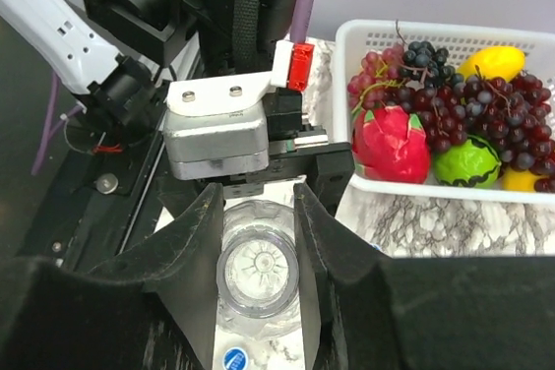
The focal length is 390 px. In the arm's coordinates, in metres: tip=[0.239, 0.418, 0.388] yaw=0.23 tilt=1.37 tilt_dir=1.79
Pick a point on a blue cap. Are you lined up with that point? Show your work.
Blue cap: pixel (235, 360)
Going straight down, the gripper lands at: (260, 198)
Gap right in the picture ≈ -0.019 m
Gap up in the picture ≈ -0.065 m
Picture right, in the arm's axes = (cos(yaw), sin(yaw)) = (cos(0.23), sin(0.23)) = (0.974, 0.228)
Picture up, in the arm's axes = (-sin(yaw), cos(yaw)) = (-0.228, 0.974)
Move = gap right × picture right + gap up × picture up = -0.019 × (0.974, 0.228) + (-0.065) × (-0.228, 0.974) = (-0.004, -0.068) m
New position = tip + move = (0.239, 0.418) + (-0.004, -0.068) = (0.235, 0.350) m
Length of the move = √((-0.004)² + (-0.068)²) = 0.068 m
Lined up (within 0.02 m)? 0.068 ≥ 0.02, so no
